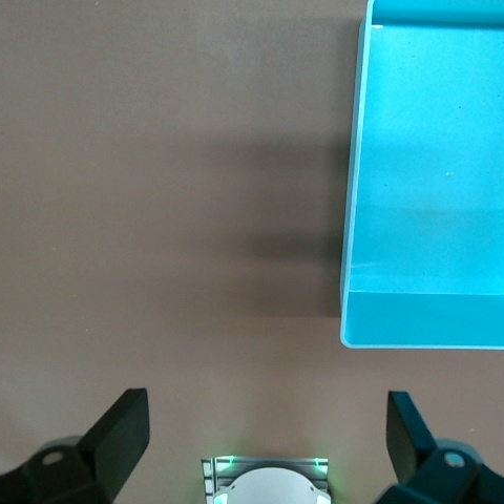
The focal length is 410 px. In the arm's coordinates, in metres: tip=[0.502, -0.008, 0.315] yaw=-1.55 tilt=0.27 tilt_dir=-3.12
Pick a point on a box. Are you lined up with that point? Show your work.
Box: pixel (462, 334)
Where the gripper would land: (285, 199)
Offset right in the image: about 0.188 m
Offset up in the image: about -0.130 m
Image right, in the arm's axes = (cos(yaw), sin(yaw)) = (cos(-1.55), sin(-1.55)) = (0.021, -1.000)
Image up, in the arm's axes = (-sin(yaw), cos(yaw)) = (1.000, 0.021)
Move = offset right * image right + offset up * image up = 0.188 * (0.021, -1.000) + (-0.130) * (1.000, 0.021) = (-0.126, -0.191) m
Goal = tip + move = (0.502, -0.008) + (-0.126, -0.191) = (0.376, -0.199) m
Length of the move = sqrt((-0.126)^2 + (-0.191)^2) = 0.229 m
Lined up (within 0.02 m)? 0.229 >= 0.02, so no
